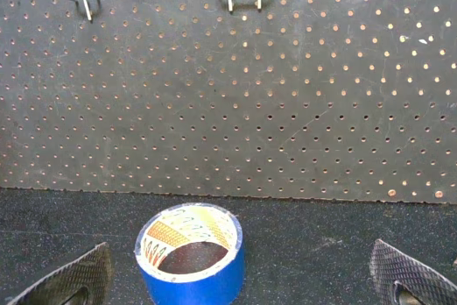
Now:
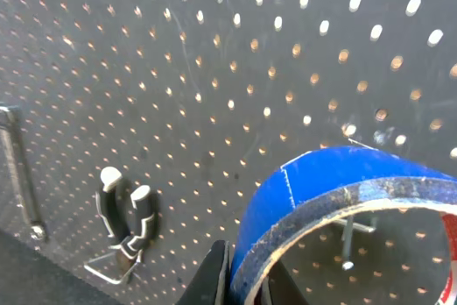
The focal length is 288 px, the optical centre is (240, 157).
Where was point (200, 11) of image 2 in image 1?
out of view
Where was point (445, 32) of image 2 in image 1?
out of view
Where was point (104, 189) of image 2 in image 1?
out of view
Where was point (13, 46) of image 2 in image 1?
out of view
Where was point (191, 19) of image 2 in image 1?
out of view
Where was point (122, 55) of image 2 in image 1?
out of view
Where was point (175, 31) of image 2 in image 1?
out of view
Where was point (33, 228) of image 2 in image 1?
out of view
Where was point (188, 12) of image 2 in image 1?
out of view
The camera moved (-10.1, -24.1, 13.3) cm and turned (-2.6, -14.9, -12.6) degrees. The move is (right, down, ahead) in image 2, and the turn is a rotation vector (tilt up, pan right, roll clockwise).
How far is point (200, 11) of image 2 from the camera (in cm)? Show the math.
In image 1: out of view, so can't triangulate
Depth ≈ 18.8 cm
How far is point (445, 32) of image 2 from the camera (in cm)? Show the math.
In image 1: out of view, so can't triangulate
Depth ≈ 13.6 cm
